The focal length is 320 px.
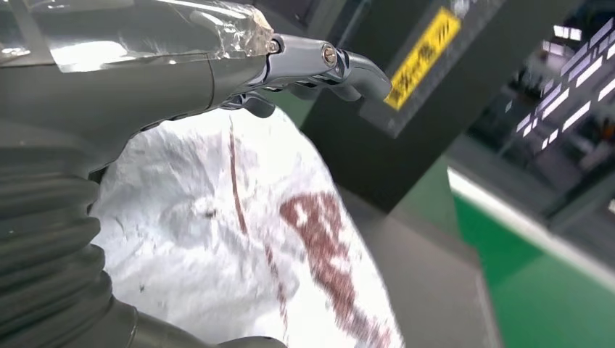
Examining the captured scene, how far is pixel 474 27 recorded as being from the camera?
0.884 ft

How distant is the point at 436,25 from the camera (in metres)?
0.277
